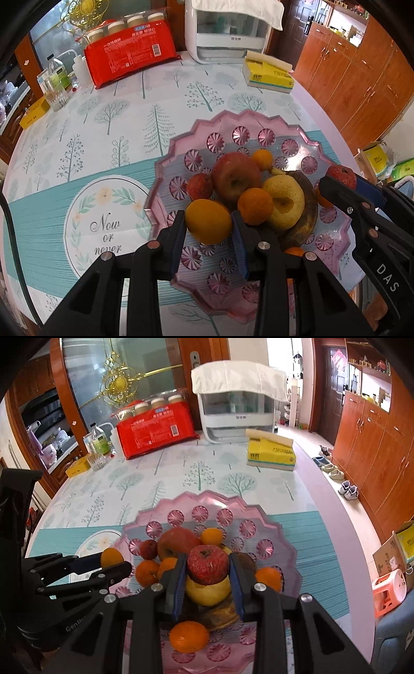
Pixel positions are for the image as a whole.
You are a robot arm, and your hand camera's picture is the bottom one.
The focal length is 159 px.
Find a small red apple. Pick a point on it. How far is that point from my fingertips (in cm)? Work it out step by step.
Where the fingertips would meet: at (208, 559), depth ≈ 12.9 cm
Small red apple: at (208, 564), depth ≈ 10.2 cm
Ahead = object depth - fingertip depth = 10.2 - 12.9 = -2.7 cm
Right of the fingertips ≈ 0.0 cm
Down from the fingertips ≈ -0.4 cm
Distance = √(ahead² + right² + down²) = √((-2.7)² + 0.0² + (-0.4)²) = 2.7 cm
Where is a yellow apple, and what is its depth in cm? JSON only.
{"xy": [207, 592], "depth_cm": 17.3}
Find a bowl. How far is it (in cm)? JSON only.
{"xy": [272, 524], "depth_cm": 21.2}
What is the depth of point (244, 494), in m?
0.349
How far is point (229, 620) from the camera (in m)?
0.160
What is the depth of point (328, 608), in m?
0.168
